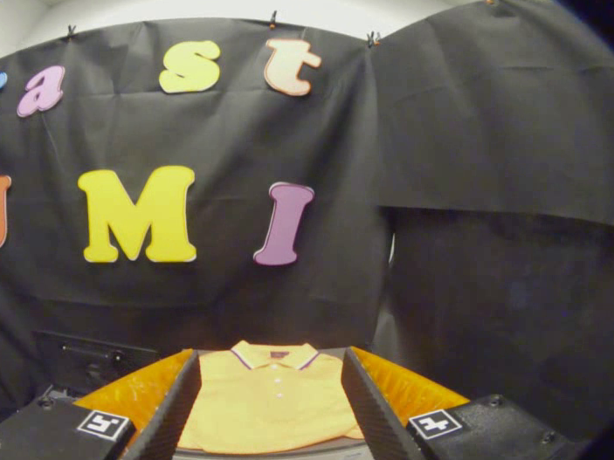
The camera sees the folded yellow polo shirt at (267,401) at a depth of 35.5 cm.
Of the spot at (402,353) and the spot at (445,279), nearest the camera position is the spot at (445,279).
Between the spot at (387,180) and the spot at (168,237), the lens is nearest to the spot at (168,237).
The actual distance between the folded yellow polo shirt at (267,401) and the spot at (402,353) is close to 57.7 cm.
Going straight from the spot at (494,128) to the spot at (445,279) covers 45.7 cm.
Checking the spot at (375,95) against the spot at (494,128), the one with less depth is the spot at (494,128).
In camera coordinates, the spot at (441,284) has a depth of 68.8 cm.
